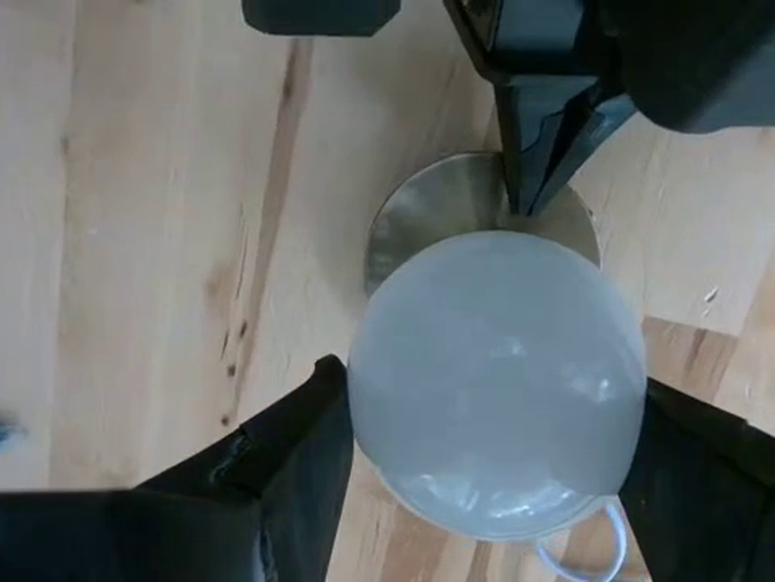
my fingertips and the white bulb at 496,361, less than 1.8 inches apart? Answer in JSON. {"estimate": true}
